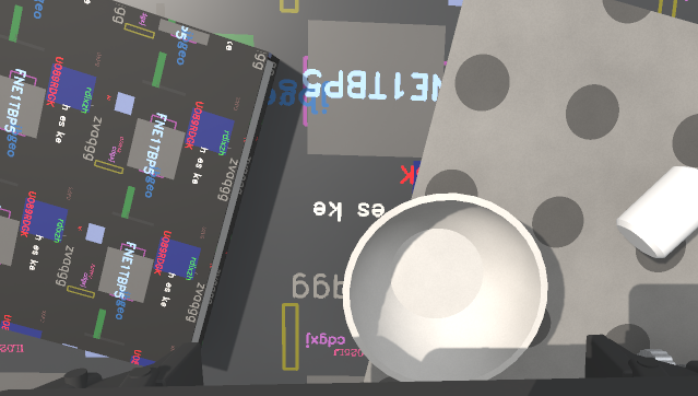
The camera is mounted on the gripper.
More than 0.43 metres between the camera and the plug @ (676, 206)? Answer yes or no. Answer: no
